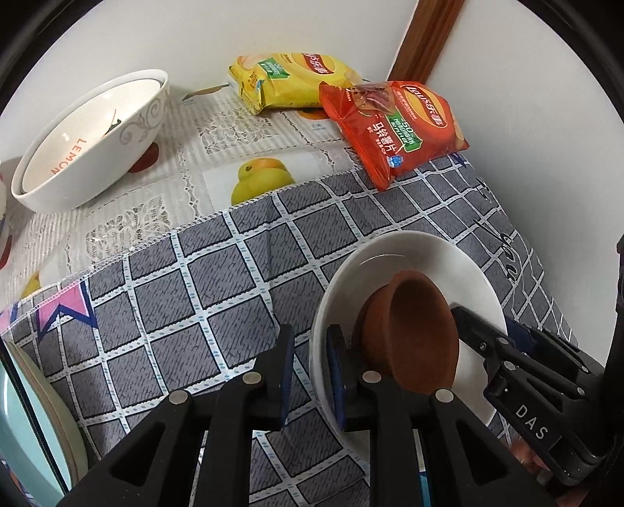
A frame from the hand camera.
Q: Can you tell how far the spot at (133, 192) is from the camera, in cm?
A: Approx. 15.6 cm
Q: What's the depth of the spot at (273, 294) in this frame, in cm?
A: Approx. 15.0 cm
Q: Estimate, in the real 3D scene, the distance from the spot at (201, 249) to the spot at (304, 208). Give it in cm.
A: Approx. 8.1 cm
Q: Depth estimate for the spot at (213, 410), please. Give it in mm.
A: Approx. 64 mm
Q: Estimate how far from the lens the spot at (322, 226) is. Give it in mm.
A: Approx. 175 mm
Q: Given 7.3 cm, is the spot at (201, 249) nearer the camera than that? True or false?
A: False
